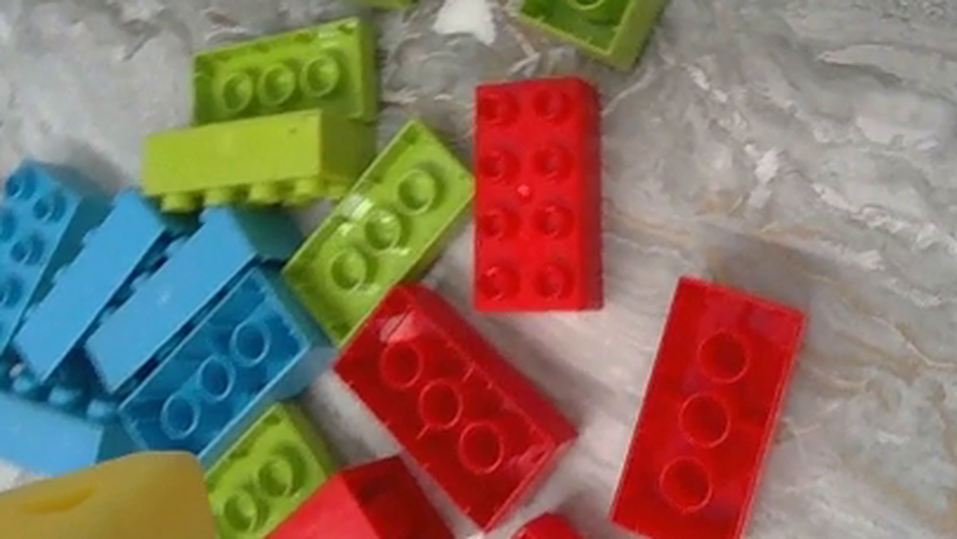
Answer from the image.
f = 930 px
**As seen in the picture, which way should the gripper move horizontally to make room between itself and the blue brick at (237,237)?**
right

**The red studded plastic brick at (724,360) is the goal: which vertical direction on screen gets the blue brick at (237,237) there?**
down

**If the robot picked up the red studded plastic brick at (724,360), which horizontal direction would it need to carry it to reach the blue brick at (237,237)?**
left

